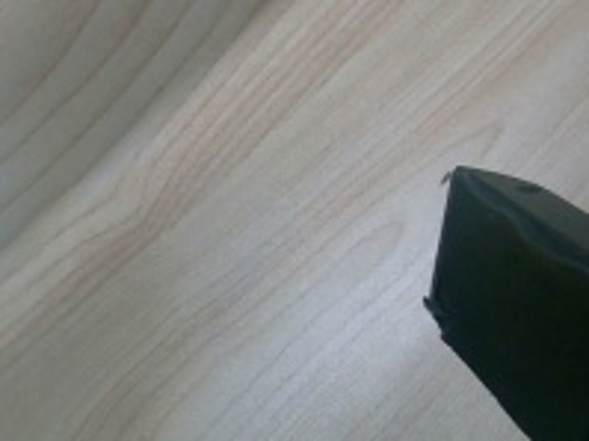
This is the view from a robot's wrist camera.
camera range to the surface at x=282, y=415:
0.186 m
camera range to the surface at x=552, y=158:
0.228 m
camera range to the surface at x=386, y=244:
0.205 m
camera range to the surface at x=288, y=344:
0.190 m
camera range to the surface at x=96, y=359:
0.172 m
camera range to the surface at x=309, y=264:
0.196 m
